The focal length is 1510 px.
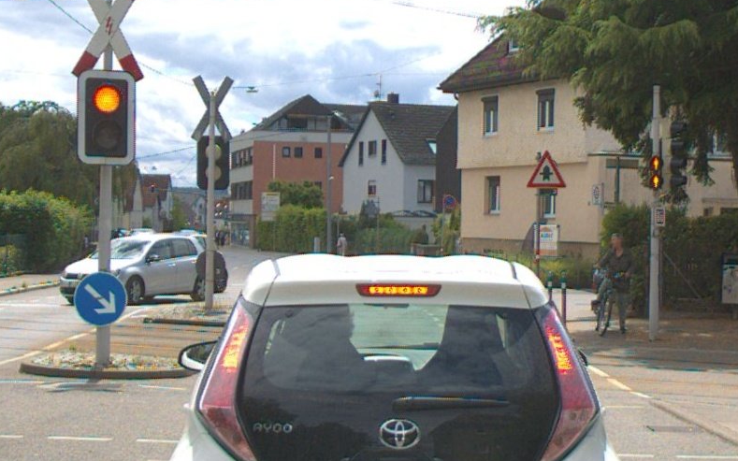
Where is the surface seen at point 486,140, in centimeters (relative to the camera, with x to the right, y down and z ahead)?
(441, -321, 5658)

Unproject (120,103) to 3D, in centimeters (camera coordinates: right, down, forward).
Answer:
(-278, -135, 1699)

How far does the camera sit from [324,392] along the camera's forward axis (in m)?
4.98

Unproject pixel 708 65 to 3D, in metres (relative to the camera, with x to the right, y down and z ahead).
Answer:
(6.34, -2.93, 28.12)

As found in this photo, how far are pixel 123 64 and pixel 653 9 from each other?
11.6 meters

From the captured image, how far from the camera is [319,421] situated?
4963 millimetres

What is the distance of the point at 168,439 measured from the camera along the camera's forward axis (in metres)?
12.0

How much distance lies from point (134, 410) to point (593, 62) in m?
15.7

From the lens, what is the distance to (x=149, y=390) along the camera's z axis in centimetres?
1563

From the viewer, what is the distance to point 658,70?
26.3m

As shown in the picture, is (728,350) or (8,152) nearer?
(728,350)

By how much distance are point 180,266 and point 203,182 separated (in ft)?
16.1

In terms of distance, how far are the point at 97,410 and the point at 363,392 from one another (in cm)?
915

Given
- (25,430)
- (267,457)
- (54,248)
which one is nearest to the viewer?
(267,457)

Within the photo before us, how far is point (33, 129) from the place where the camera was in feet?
246

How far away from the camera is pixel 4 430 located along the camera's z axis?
12332 millimetres

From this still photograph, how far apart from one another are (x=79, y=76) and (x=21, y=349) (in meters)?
5.60

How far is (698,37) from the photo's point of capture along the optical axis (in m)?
24.2

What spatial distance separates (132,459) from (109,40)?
744cm

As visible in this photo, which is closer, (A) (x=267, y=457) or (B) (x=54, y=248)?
(A) (x=267, y=457)

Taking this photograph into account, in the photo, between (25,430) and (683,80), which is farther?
(683,80)

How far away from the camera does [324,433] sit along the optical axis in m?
4.95

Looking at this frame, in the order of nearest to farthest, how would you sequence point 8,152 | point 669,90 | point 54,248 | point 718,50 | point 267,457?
point 267,457, point 669,90, point 718,50, point 54,248, point 8,152
